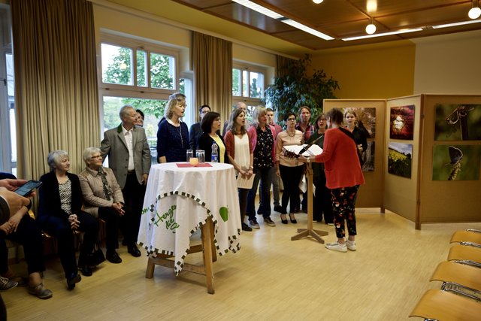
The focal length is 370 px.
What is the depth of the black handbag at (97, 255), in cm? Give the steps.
Opposite edges: (96, 243), (96, 266)
True span ≈ 21.3 cm
Span in pixels = 266 - 243 = 23 px
Depth = focal length * true span / span in pixels = 370 * 21.3 / 23 = 342.7 cm
